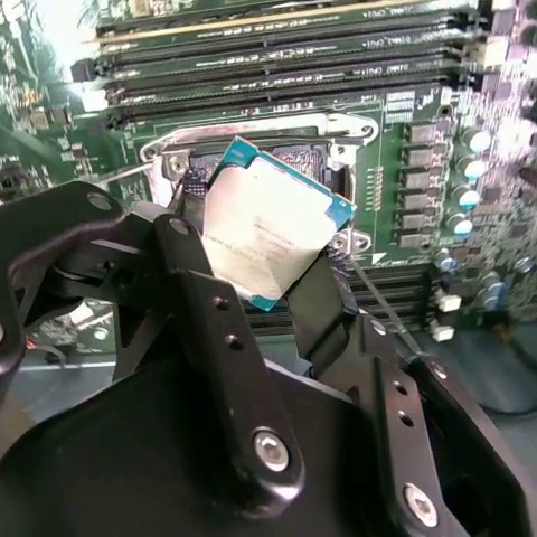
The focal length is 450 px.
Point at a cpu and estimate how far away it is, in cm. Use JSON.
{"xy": [272, 224], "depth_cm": 14.3}
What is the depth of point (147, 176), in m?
0.202
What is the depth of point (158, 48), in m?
0.170
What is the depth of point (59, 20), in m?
0.169
